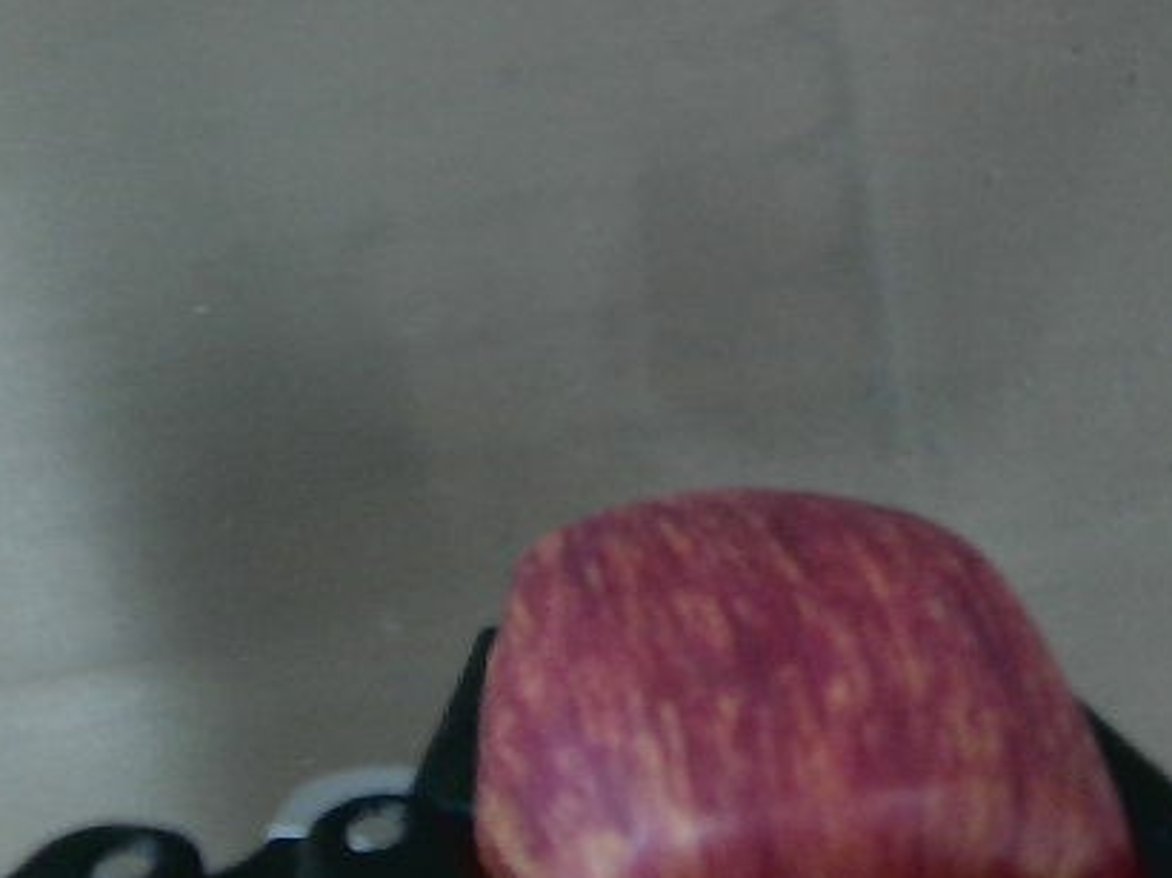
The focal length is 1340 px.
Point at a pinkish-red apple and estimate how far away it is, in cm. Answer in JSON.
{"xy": [781, 730], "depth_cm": 10.3}
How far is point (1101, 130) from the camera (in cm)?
21.8
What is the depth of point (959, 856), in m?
0.101
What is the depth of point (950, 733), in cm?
10.5
